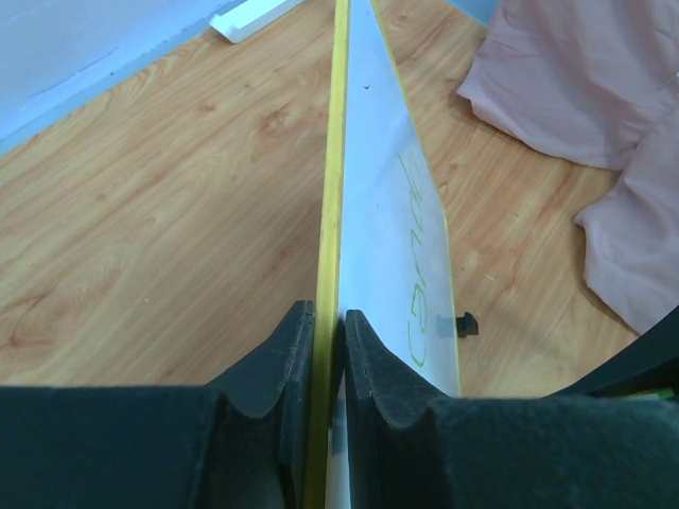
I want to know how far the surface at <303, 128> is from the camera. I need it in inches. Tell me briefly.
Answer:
Roughly 19.8 inches from the viewpoint.
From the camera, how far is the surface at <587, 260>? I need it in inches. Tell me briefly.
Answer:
The depth is 18.9 inches.
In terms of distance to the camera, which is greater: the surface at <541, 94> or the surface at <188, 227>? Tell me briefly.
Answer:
It's the surface at <541, 94>.
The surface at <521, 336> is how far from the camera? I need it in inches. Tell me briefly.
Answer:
Close to 17.3 inches.
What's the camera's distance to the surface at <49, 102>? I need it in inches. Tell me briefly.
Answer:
Looks like 17.8 inches.
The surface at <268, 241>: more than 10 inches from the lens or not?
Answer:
Yes.
